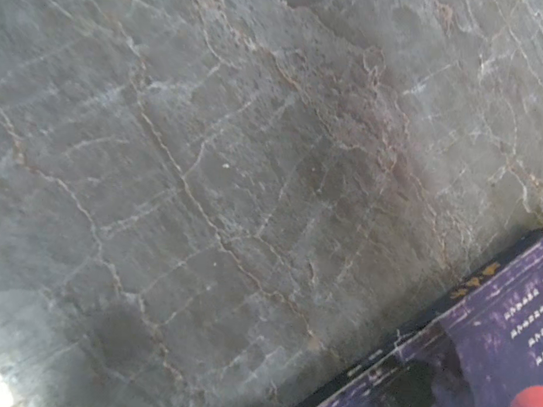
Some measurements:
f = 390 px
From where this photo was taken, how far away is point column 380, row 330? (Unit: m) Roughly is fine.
It's roughly 0.15 m from the lens.
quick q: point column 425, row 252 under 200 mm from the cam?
Yes.
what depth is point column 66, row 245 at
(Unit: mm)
Its depth is about 125 mm.
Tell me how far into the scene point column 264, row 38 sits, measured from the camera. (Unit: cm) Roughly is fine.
Roughly 14 cm.
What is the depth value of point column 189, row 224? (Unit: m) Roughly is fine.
I'd say 0.13 m.
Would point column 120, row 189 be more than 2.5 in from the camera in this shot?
Yes.
